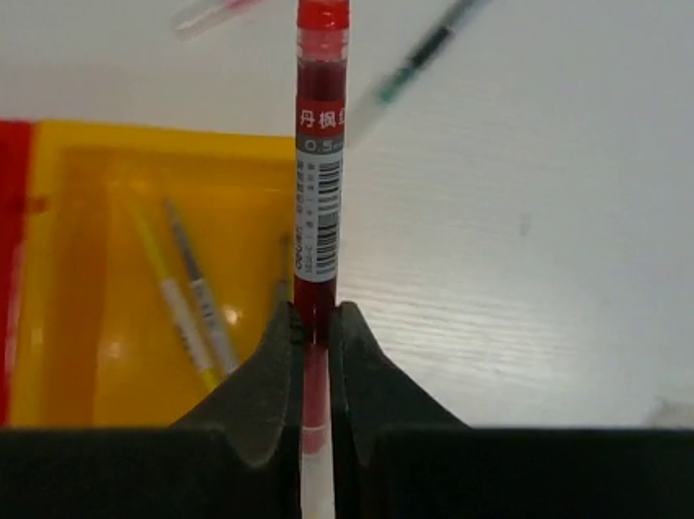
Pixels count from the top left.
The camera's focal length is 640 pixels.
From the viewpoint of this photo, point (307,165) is 115 mm away.
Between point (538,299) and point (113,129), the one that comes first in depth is point (113,129).
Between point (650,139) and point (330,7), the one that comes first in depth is point (330,7).
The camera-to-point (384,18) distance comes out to 341 mm.
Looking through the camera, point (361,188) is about 334 mm away.
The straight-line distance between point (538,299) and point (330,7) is 266 mm.
